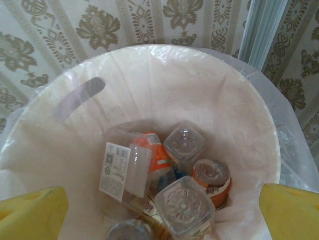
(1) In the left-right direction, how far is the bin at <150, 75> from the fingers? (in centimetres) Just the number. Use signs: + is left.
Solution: 1.5
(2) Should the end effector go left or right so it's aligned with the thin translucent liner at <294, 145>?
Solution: right
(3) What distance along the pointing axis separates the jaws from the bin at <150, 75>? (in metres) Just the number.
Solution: 0.224
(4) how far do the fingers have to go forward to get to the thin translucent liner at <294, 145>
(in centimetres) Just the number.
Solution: 6.2
